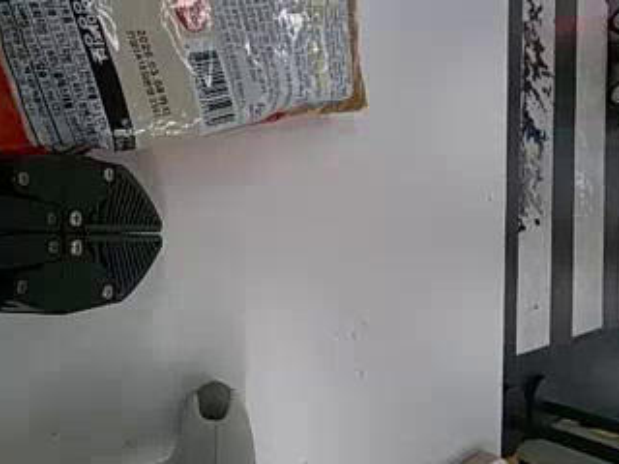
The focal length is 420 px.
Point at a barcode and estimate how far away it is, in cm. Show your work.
Location: (217, 103)
Edges: (204, 51), (221, 125)
Size in the image = sqrt((221 - 204)^2 + (125 - 51)^2) = 76 px
Actual size ≈ 3.2 cm
Depth = focal length * actual size / size in the image = 420 * 3.2 / 76 = 17.7 cm
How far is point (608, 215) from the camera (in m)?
2.919
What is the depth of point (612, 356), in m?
2.990
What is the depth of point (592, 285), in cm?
272.5
